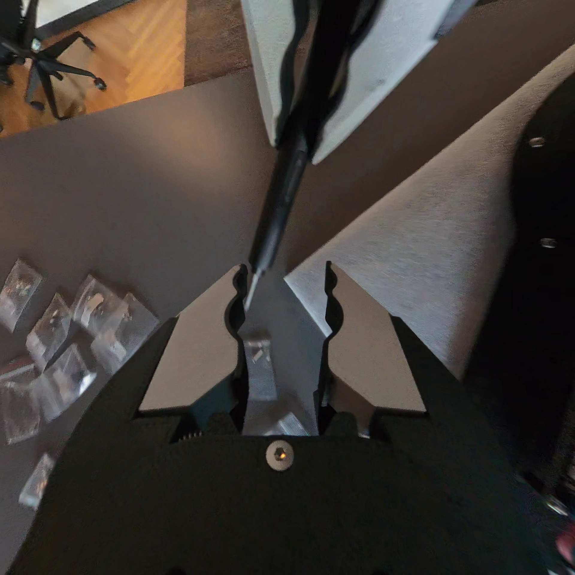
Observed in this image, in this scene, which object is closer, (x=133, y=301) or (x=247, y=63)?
(x=133, y=301)

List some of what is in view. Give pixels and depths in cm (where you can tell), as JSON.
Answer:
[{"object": "grey foam sheet", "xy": [420, 249], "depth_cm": 15.0}, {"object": "screwdriver", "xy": [273, 217], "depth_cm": 13.7}, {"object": "office chair", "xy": [46, 62], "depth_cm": 159.4}, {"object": "dark table", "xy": [140, 186], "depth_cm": 21.7}, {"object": "small clear bag", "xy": [258, 367]}]

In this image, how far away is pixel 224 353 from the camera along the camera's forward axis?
0.078 m

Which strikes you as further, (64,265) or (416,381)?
(64,265)

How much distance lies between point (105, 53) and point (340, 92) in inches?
105.51

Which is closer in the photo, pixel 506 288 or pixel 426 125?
pixel 506 288

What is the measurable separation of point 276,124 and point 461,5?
0.232ft

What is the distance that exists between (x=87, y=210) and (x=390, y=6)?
0.272m

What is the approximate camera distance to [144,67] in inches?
64.61

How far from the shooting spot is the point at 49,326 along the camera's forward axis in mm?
228

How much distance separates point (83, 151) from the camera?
0.239 metres

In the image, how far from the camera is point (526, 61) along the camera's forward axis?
0.147m

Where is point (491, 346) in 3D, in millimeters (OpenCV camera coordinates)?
(110, 32, 130)

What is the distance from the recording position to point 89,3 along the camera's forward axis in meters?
1.743

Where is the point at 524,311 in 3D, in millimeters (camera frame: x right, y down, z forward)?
(125, 13, 127)

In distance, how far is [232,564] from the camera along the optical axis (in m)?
0.038

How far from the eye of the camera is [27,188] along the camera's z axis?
10.05 inches

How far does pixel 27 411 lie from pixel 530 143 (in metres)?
0.436
